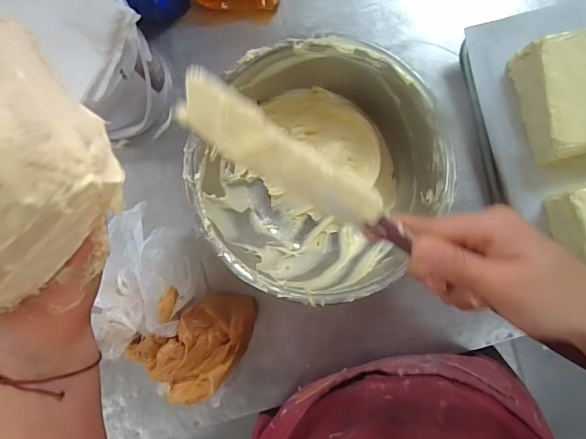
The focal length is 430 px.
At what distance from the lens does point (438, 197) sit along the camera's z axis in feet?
1.44

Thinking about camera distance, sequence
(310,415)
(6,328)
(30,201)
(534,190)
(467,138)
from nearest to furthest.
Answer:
1. (30,201)
2. (6,328)
3. (310,415)
4. (534,190)
5. (467,138)

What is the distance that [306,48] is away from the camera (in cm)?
44.8

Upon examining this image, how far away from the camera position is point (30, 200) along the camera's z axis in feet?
0.63

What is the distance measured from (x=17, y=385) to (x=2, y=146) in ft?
0.54

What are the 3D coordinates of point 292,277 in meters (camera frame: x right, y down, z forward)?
(0.001, 0.066, 0.487)

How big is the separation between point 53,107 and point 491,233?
22.9cm

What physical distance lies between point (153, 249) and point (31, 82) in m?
0.34

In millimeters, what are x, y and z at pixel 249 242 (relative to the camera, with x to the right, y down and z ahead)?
(-47, 27, 505)

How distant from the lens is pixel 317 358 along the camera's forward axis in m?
0.54

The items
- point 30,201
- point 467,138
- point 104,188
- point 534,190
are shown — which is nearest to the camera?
point 30,201

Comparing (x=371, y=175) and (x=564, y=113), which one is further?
(x=371, y=175)

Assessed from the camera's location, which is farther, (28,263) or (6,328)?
(6,328)

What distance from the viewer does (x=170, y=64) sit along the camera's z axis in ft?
1.88

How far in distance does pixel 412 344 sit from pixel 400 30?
0.40 metres

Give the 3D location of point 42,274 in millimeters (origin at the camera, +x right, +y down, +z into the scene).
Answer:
(-137, 31, 253)

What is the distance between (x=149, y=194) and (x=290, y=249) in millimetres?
189

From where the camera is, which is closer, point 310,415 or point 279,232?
point 310,415

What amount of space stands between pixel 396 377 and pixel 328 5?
1.493 feet

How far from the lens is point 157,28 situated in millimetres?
561

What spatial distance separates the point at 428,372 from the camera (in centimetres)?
42.7

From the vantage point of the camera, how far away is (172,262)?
0.52 m

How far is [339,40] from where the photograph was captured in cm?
44.4
